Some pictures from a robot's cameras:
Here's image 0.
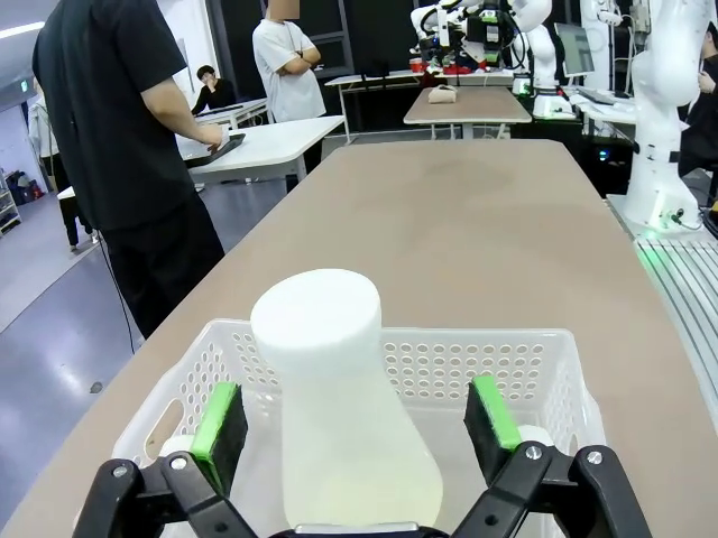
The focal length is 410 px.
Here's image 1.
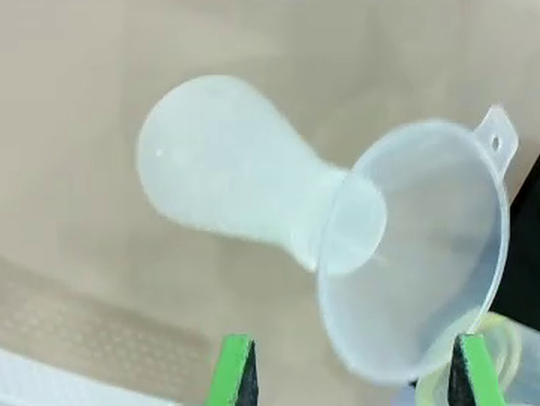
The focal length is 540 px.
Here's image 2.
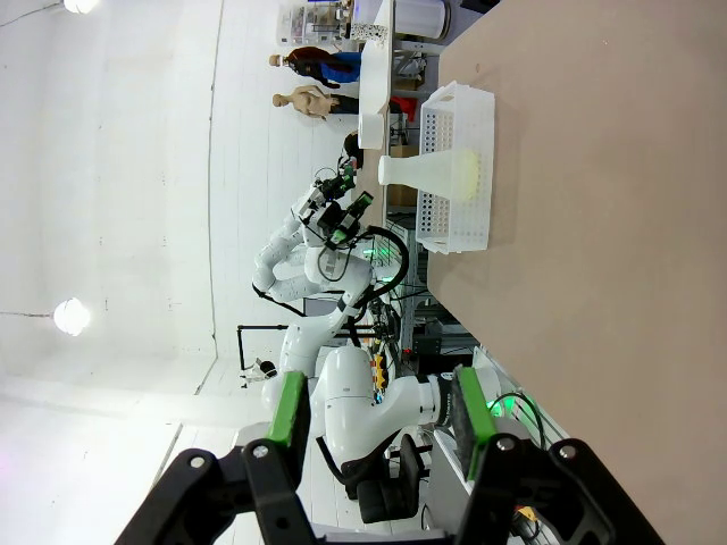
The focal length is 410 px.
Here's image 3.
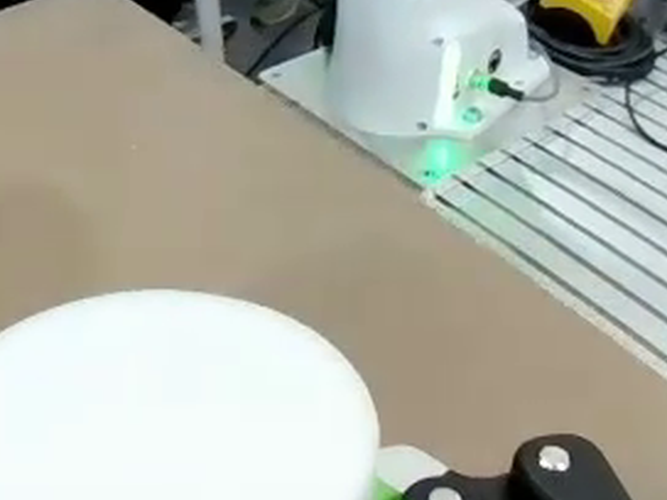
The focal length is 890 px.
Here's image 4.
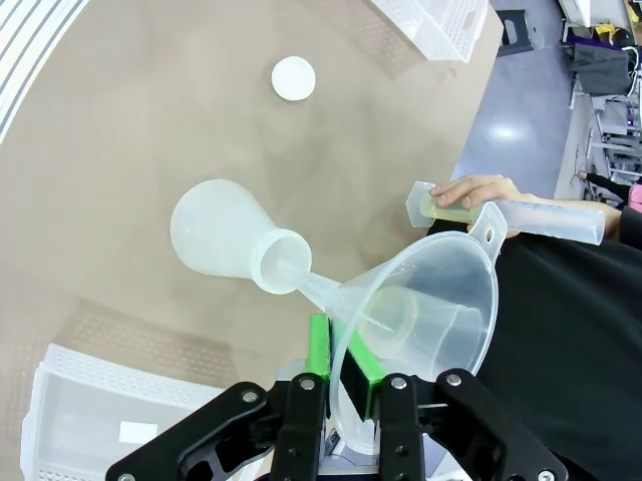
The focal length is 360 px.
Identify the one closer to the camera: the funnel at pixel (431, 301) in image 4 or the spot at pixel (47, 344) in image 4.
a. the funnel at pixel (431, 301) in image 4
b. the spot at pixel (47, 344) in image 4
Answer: a. the funnel at pixel (431, 301) in image 4
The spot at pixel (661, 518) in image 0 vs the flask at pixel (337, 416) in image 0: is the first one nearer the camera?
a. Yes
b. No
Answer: b. No
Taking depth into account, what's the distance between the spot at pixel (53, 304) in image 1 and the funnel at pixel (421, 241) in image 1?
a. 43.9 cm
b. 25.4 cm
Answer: b. 25.4 cm
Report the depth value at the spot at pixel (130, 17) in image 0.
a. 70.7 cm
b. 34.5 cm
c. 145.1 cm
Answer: a. 70.7 cm
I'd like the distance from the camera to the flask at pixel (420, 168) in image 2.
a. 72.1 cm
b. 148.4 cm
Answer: a. 72.1 cm
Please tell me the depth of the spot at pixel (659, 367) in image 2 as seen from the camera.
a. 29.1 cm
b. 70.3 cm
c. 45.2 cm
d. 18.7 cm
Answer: a. 29.1 cm
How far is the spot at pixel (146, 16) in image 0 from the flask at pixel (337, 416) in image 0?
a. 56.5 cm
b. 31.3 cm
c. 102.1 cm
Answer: c. 102.1 cm
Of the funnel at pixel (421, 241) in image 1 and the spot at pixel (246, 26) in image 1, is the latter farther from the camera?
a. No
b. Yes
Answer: b. Yes
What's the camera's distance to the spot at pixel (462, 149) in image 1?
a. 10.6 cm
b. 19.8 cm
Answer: b. 19.8 cm
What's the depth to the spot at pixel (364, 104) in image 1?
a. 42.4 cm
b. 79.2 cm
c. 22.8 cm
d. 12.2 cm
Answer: a. 42.4 cm
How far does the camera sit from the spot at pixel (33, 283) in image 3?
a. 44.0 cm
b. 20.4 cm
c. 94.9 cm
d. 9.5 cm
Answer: a. 44.0 cm
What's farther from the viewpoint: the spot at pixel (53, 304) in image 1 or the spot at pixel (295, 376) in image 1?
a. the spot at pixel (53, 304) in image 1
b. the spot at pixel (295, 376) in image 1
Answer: b. the spot at pixel (295, 376) in image 1
